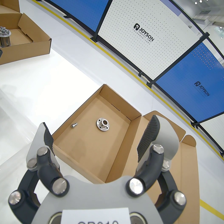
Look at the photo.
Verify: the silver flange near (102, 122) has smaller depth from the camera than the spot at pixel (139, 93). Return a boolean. True
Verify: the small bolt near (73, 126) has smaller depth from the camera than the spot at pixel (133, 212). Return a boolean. False
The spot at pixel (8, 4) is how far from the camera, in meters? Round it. 0.35 m
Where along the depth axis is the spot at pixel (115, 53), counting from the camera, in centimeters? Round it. 170 cm
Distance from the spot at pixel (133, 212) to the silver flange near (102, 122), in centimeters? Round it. 33 cm
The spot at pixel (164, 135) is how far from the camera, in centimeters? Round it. 9 cm
